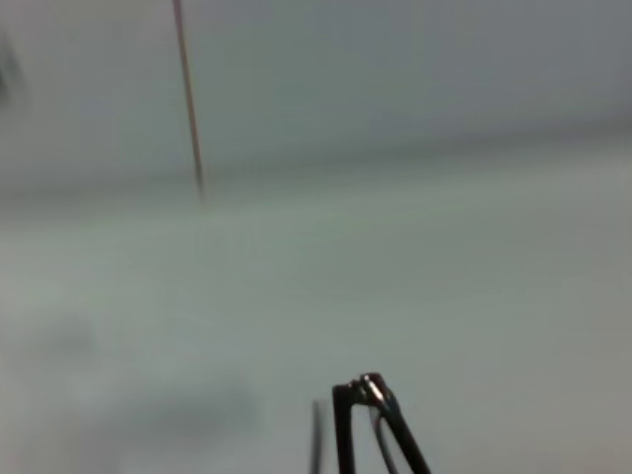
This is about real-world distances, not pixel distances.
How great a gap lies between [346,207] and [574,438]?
0.25 metres

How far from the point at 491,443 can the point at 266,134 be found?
357 millimetres

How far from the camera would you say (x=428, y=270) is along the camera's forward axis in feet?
1.91

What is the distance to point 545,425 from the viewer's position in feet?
1.52

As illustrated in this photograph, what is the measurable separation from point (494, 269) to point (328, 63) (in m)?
0.22

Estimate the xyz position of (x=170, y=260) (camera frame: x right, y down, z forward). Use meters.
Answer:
(-0.095, 0.015, 0.591)

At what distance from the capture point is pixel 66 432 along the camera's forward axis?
1.494ft

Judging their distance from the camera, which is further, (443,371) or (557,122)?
(557,122)

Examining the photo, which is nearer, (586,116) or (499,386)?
(499,386)

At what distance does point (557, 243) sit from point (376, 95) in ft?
0.65

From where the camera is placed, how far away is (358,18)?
0.68m

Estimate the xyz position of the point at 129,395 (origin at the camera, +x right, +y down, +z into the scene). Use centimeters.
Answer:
(-9.9, 8.4, 47.9)

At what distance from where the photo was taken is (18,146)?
0.71 m

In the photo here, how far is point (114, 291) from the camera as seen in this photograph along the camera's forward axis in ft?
1.84

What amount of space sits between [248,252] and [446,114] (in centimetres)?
23.3

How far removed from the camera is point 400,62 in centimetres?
70.7

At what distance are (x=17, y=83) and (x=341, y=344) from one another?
340mm

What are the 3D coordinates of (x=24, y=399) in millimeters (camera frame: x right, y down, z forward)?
(-154, 86, 478)

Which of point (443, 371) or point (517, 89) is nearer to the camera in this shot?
point (443, 371)

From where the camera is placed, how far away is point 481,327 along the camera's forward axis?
1.743ft

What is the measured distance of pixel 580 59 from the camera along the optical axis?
72.2 centimetres
